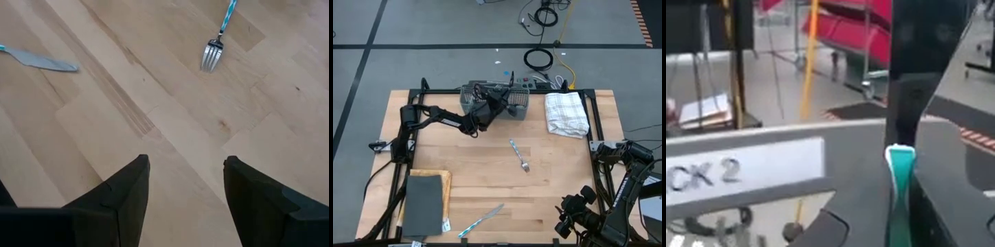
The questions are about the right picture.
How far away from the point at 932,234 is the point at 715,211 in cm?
6.5

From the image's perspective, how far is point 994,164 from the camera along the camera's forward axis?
240.5 cm

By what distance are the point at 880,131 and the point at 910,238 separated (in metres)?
0.06

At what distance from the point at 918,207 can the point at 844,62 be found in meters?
4.00

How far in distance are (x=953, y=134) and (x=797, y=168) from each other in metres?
0.06

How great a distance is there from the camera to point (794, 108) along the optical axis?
3165 mm

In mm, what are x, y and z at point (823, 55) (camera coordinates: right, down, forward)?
(-61, -658, 4451)

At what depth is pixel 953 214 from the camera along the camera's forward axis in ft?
0.24

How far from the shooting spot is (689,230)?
12.6 centimetres

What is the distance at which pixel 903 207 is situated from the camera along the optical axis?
0.327ft

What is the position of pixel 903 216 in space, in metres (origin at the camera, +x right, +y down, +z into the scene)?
(0.016, 0.020, 0.100)

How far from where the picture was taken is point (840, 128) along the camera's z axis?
0.465 feet

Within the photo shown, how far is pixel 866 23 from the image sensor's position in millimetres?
3344

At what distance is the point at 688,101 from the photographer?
2.79 m

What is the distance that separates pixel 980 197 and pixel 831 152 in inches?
2.64

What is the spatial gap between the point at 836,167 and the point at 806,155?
0.01m

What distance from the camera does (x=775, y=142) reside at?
132 mm

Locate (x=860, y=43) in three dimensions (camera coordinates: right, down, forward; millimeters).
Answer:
(229, -595, 3427)
